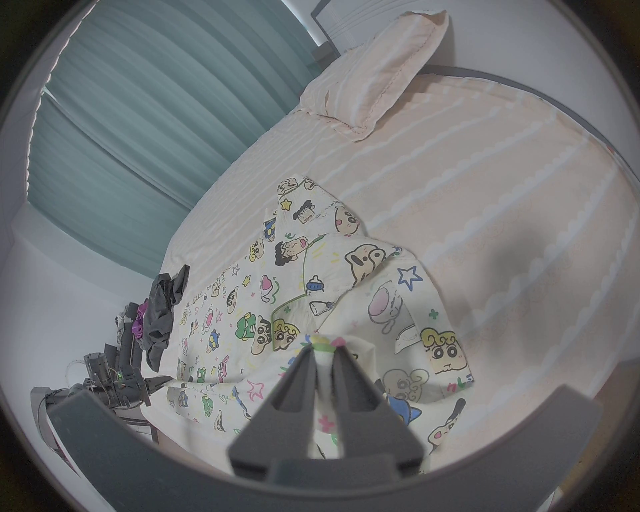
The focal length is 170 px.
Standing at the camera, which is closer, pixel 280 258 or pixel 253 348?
pixel 253 348

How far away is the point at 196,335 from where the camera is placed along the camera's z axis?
0.342 m

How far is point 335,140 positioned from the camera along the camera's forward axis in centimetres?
36.5

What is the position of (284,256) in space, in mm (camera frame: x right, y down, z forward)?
(-55, 1, 267)

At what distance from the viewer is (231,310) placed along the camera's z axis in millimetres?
302

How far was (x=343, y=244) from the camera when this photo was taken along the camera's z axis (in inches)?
7.15

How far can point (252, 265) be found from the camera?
315mm

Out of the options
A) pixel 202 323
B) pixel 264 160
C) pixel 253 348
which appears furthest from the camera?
pixel 264 160

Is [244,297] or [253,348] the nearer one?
[253,348]

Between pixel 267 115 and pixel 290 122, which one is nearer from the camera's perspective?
pixel 290 122

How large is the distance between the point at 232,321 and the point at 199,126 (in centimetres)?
150.2

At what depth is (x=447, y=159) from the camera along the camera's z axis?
0.193m

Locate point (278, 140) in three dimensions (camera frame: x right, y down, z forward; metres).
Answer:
(-0.172, -0.488, 0.633)

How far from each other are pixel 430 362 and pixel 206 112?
66.14 inches

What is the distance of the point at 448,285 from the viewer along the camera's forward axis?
141mm

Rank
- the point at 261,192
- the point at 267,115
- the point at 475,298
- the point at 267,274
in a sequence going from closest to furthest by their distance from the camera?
the point at 475,298, the point at 267,274, the point at 261,192, the point at 267,115

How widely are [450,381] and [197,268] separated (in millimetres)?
662

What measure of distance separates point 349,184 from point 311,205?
0.073 metres

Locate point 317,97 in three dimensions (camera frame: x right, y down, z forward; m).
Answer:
(-0.009, -0.560, 0.474)

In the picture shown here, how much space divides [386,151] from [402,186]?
0.100 metres

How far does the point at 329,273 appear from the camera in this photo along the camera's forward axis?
17.6 centimetres

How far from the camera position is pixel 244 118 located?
1.033 metres

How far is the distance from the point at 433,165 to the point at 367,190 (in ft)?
0.349
